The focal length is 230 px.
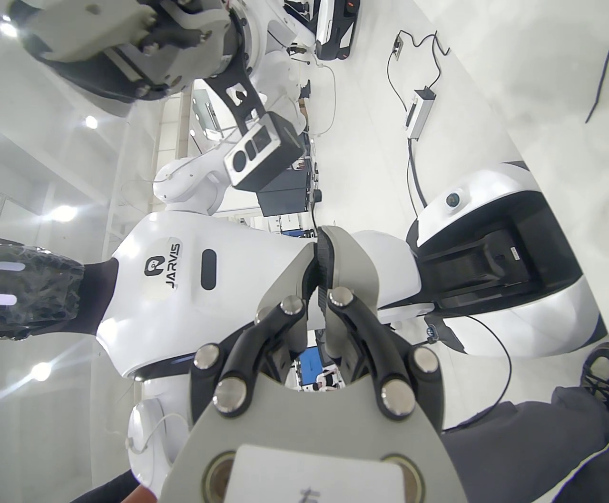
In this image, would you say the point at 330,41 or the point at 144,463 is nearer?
the point at 144,463

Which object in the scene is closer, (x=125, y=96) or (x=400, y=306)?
(x=125, y=96)

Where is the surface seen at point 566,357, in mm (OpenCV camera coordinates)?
(875, 410, 743)

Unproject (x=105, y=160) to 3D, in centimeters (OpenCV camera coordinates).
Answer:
(-395.8, -150.8, 394.4)

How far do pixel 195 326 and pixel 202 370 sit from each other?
0.323 metres

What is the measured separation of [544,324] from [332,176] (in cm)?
306.6

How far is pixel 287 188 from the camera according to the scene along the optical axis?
4197 mm

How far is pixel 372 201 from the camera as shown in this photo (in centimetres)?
219.9

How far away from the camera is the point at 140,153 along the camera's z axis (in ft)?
15.489

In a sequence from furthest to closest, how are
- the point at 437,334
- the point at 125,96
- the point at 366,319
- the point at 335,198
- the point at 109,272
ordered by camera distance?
1. the point at 335,198
2. the point at 437,334
3. the point at 109,272
4. the point at 125,96
5. the point at 366,319

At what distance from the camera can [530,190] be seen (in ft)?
1.877

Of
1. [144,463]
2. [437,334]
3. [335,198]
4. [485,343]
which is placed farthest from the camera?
[335,198]

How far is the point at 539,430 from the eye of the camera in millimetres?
502

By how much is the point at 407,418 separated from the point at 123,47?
18.8 cm

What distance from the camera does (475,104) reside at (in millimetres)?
1012

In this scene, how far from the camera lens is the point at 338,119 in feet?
9.534

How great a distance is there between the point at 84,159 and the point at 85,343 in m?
3.037

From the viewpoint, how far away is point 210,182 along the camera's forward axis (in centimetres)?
50.3

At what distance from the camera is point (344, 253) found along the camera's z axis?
0.345ft

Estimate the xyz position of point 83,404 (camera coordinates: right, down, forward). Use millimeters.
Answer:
(-3353, 2349, 2837)

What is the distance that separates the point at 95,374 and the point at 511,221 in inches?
201.44

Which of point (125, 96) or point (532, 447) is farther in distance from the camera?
point (532, 447)

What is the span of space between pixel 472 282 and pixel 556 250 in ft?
0.805
